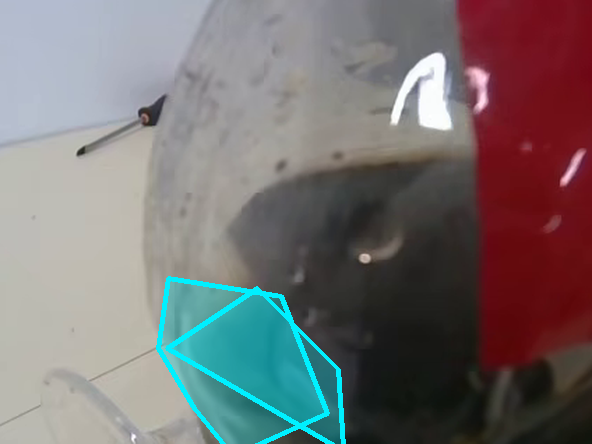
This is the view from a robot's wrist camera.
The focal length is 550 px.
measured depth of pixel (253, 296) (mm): 138
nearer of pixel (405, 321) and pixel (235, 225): pixel (405, 321)
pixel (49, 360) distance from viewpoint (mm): 242
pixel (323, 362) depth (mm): 103
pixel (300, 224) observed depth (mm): 162
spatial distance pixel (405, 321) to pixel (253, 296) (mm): 38
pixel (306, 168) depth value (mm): 194
